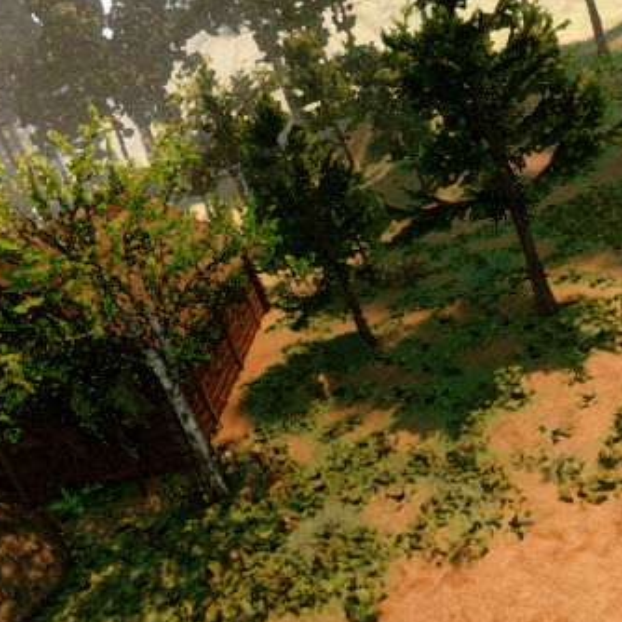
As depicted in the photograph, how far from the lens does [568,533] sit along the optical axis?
11465mm

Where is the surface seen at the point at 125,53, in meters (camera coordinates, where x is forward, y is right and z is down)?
(68.76, -22.26, -31.11)

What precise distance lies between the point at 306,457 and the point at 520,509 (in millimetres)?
6132

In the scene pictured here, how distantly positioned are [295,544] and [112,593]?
4.71m

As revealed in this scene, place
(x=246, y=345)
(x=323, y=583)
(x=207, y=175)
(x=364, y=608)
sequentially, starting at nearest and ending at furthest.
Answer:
1. (x=364, y=608)
2. (x=323, y=583)
3. (x=246, y=345)
4. (x=207, y=175)

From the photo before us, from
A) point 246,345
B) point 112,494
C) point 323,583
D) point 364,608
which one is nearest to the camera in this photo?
point 364,608

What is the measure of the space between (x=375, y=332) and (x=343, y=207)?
22.3 feet

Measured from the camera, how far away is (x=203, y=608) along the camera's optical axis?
42.7ft

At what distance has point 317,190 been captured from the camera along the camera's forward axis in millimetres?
18875

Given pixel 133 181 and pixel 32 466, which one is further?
pixel 32 466

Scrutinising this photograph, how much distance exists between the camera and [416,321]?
20.6 metres

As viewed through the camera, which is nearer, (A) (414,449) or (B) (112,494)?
(A) (414,449)

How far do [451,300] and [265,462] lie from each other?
8891mm

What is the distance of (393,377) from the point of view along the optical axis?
18445mm

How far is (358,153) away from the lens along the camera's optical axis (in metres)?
56.8

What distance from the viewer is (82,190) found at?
12218mm

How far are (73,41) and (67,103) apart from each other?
739 cm

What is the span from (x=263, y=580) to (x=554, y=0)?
234 feet

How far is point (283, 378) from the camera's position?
2123 centimetres

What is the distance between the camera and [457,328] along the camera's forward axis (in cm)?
1880

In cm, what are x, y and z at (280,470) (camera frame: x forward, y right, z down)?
(1632, -84, 418)

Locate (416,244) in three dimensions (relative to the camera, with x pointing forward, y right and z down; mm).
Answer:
(30831, 5433, -3546)
